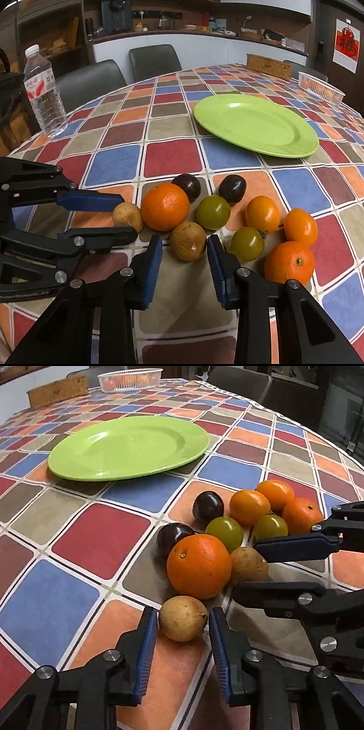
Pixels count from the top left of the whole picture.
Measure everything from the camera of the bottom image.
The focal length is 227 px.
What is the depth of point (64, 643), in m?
0.123
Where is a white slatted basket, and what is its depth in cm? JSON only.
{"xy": [129, 378], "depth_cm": 62.4}
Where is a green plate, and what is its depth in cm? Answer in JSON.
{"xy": [126, 447], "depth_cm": 28.5}
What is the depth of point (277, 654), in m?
0.123
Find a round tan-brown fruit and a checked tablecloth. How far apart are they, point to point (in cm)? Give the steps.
Round tan-brown fruit: pixel (182, 617), depth ≈ 11.5 cm
Checked tablecloth: pixel (45, 600), depth ≈ 14.1 cm
Gap in the image plane ≈ 10.0 cm
Depth gap = 14.1 - 11.5 = 2.6 cm
Straight-line distance = sqrt(gap in the image plane^2 + depth gap^2) = sqrt(10.0^2 + 2.6^2) = 10.3 cm
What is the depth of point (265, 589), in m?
0.116
